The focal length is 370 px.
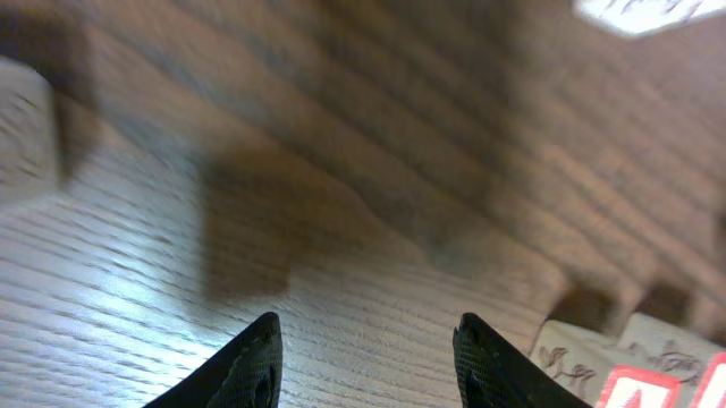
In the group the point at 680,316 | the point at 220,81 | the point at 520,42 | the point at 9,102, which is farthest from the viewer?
the point at 680,316

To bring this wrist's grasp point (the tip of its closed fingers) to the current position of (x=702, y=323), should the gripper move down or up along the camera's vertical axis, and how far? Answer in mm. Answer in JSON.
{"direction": "down", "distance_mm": 19}

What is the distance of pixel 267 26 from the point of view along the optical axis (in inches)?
3.76

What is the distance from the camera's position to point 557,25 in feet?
0.388

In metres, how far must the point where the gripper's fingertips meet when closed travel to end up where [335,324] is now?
0.021

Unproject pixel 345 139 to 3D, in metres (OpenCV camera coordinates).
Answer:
(-0.006, -0.018, 0.106)

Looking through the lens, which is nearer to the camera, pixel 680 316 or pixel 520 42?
pixel 520 42

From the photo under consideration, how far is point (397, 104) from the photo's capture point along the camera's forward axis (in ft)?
0.355

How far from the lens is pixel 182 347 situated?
10.3cm

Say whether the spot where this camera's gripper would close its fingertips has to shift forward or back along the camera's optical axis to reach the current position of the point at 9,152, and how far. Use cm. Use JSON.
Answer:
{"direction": "back", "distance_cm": 2.4}

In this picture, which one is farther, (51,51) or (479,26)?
(479,26)

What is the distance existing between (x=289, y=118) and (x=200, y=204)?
0.109ft

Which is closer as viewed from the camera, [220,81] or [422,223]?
[220,81]

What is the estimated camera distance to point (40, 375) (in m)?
0.095

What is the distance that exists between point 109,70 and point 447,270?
4.31 inches

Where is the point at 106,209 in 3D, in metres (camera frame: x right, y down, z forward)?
(-0.066, 0.001, 0.092)

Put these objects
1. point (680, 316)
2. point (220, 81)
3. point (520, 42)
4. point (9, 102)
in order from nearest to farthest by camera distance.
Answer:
point (9, 102)
point (220, 81)
point (520, 42)
point (680, 316)

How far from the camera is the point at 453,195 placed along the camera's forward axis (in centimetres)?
11.8

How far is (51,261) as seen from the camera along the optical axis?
0.091 metres

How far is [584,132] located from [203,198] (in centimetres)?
12.6

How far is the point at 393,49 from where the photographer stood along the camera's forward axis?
0.345 ft

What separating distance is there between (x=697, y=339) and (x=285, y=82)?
7.80 inches

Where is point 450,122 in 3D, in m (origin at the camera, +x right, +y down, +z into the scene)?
(0.026, -0.025, 0.114)

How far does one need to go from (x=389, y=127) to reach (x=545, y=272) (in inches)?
3.10

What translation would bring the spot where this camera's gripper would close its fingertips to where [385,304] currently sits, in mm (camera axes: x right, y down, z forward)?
(7, -2, 23)

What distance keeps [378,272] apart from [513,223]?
50mm

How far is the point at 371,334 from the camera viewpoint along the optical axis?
0.118 meters
